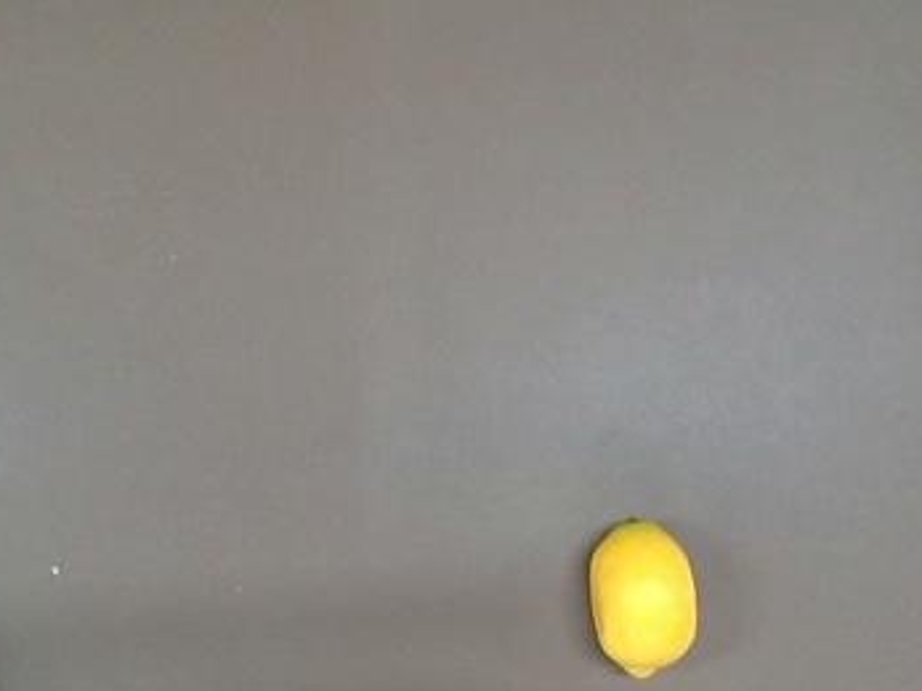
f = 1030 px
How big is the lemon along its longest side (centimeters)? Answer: 8.8 centimeters.
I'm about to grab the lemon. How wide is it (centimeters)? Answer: 6.0 centimeters.
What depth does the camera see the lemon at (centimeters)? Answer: 58.4 centimeters.
